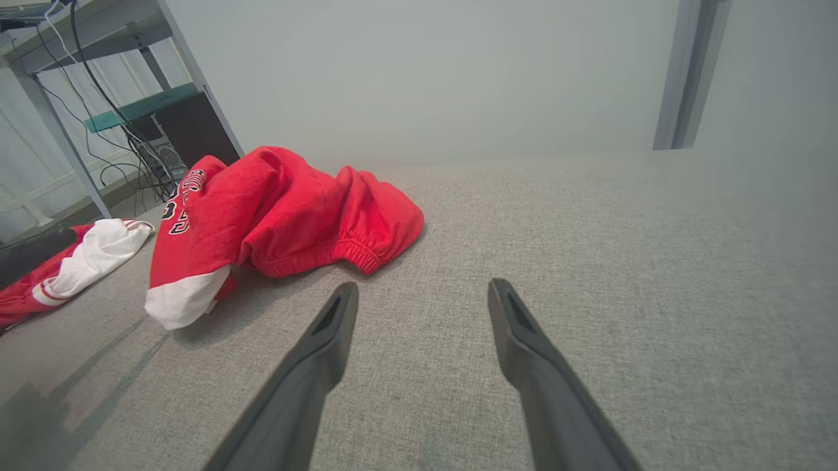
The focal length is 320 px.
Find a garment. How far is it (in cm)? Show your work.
Location: (274, 215)
Endpoints: (153, 253), (393, 185)
Span in the image = √((393 − 153)² + (253 − 185)²) = 249 px
Physical span ≈ 18.2 cm
Distance = focal length × physical span ÷ span in the image = 320 × 18.2 ÷ 249 = 23.4 cm
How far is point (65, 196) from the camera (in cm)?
146.7
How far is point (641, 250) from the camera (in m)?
0.214
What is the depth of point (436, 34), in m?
0.572
